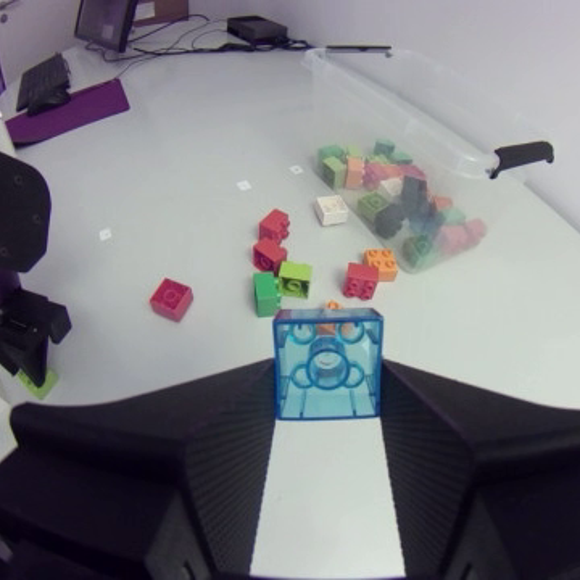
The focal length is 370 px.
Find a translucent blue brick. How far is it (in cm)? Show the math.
Location: (334, 363)
Edges: (327, 309), (330, 419)
Span in pixels = √((330 − 327)² + (419 − 309)²) = 110 px
Actual span ≈ 3.2 cm
Distance = focal length × actual span / span in pixels = 370 × 3.2 / 110 = 10.8 cm
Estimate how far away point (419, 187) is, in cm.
33.4
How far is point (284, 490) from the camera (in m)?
0.252
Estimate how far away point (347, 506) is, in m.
0.249
